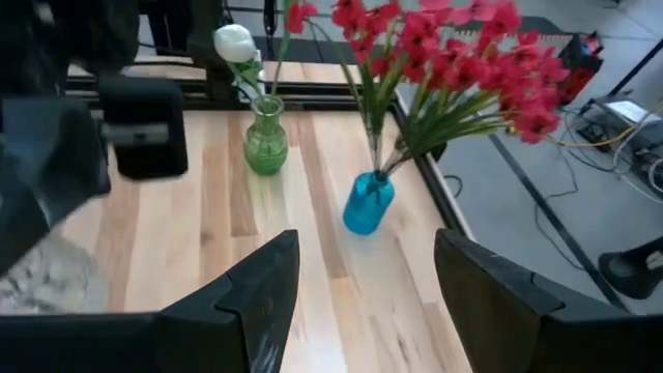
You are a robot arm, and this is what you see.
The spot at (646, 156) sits 232.7 centimetres from the camera.
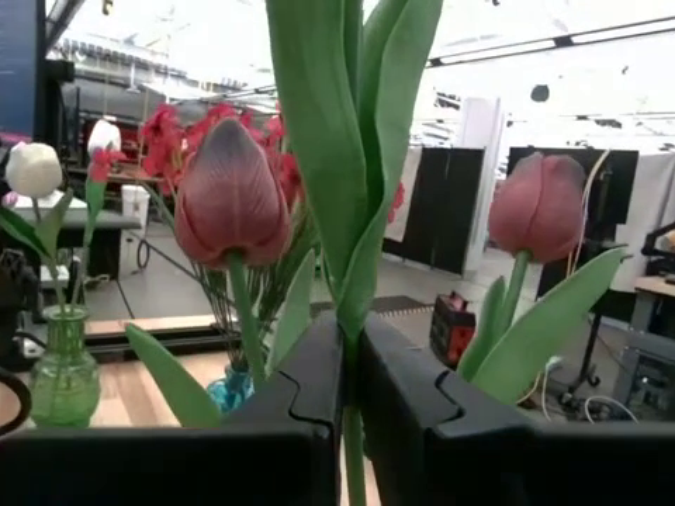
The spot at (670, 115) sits 442.6 centimetres from the camera.
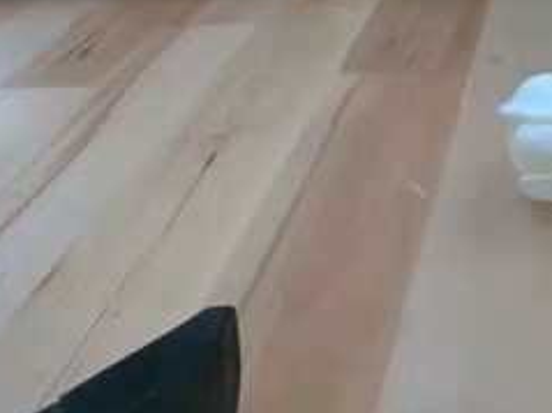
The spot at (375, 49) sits 25.5 centimetres from the camera.
